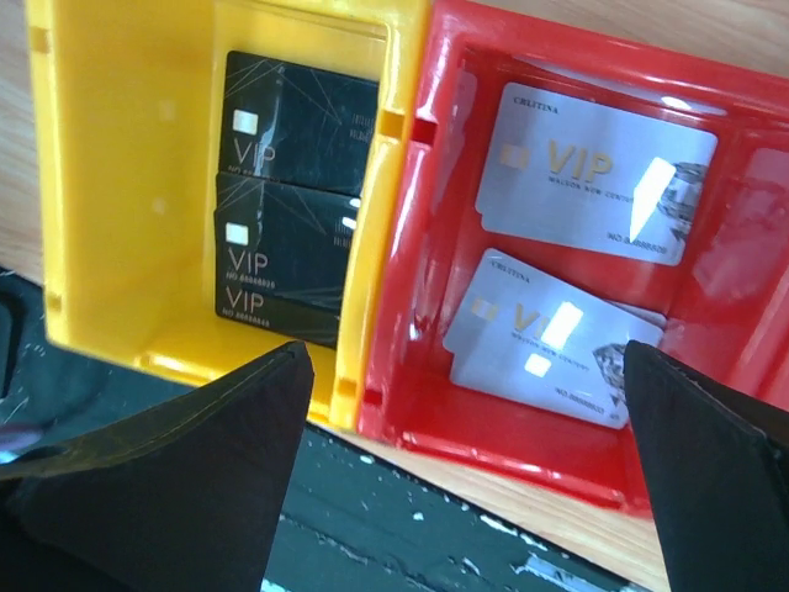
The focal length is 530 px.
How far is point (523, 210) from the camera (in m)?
0.229
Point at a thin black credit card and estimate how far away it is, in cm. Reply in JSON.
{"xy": [300, 110], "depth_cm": 22.5}
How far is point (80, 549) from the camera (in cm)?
6.2
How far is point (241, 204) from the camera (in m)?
0.241
